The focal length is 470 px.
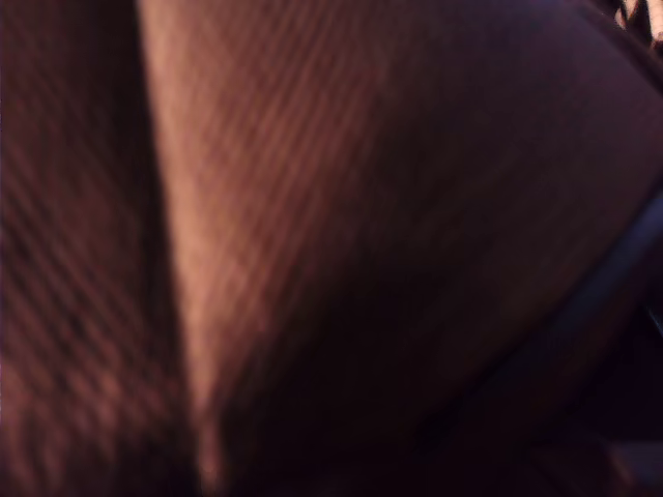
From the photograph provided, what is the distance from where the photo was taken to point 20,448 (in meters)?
0.055

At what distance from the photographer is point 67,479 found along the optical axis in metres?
0.054

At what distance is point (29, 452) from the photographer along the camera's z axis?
0.055m

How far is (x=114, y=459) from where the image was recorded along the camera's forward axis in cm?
6.0

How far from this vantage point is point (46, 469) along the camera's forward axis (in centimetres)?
5.4

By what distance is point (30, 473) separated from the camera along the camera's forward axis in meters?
0.053
